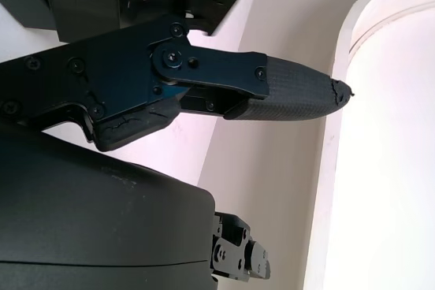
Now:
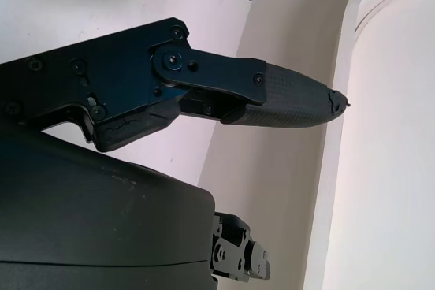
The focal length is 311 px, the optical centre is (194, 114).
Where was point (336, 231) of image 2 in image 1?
[330, 264]
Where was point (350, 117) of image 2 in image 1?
[344, 144]
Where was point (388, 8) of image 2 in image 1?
[381, 32]
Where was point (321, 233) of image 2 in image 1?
[316, 269]
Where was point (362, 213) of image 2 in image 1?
[358, 245]
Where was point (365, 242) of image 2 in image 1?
[361, 276]
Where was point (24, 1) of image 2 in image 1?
out of view
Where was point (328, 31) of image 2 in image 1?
[321, 55]
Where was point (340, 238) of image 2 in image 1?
[335, 271]
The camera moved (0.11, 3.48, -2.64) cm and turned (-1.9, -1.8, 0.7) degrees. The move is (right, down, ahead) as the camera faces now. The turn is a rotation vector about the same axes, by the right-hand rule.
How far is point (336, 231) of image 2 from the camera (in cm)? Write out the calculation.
In image 1: (330, 264)
Lens distortion: small
With the camera's turn undone = (330, 264) rotated by (1.9, 1.8, -0.7) degrees = (341, 252)
Parallax in y = 252 - 231 = 21 px
Pixels from centre = 252 - 114 = 138 px
Depth = (focal length * move down - pixels from centre * move ahead) / parallax = (311 * 3.48 - 138 * (-2.64)) / 21 = (1082.28 - (-364.32)) / 21 = 1446.6 / 21 = 68.9 cm
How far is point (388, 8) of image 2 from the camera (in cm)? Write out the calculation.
In image 1: (381, 32)
Lens distortion: small
With the camera's turn undone = (381, 32) rotated by (1.9, 1.8, -0.7) degrees = (395, 17)
Parallax in y = 17 - 8 = 9 px, too small to triangulate
Estimated depth: about 86.3 cm
